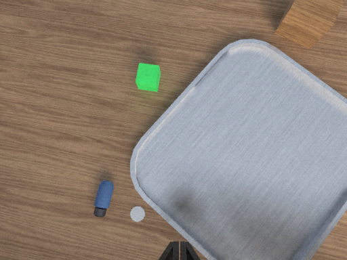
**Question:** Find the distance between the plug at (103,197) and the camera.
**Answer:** 0.355 m

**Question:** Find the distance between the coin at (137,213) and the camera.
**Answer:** 0.368 m

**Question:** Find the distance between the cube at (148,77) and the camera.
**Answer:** 0.378 m

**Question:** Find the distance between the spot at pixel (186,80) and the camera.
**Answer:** 0.409 m

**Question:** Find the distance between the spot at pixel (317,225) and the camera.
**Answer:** 0.358 m

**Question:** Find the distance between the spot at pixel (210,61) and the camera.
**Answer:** 0.415 m

